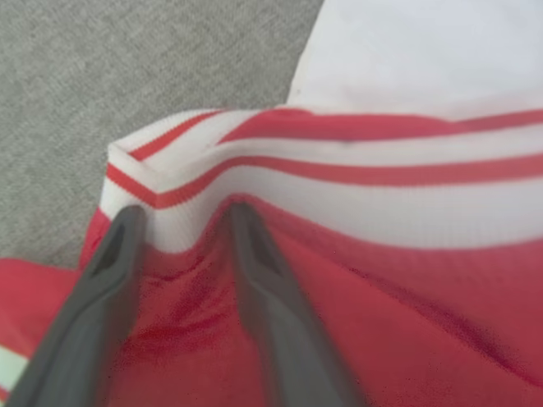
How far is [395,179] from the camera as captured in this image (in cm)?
10.3

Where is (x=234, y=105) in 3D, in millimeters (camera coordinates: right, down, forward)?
(-10, -26, 106)

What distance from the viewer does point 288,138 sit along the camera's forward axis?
102mm

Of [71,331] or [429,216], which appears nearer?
[71,331]

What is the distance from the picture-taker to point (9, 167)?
0.330ft

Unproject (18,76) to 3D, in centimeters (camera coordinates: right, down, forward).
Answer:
(-7.3, -3.7, 10.5)

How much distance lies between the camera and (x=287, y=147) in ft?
0.336

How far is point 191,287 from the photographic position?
0.095 m

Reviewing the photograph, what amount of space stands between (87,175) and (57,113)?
21 millimetres

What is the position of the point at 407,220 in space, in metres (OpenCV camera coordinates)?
(0.031, 0.004, 0.102)

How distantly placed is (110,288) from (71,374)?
17 millimetres

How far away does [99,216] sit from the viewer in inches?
3.85

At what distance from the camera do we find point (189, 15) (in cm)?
11.0

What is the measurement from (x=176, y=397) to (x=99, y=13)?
0.349 ft

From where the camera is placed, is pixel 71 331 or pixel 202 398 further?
pixel 202 398

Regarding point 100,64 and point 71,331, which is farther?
point 100,64

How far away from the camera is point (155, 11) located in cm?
11.0

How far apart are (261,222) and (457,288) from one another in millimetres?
46

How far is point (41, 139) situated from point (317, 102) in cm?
7.5

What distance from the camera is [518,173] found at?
0.102 m
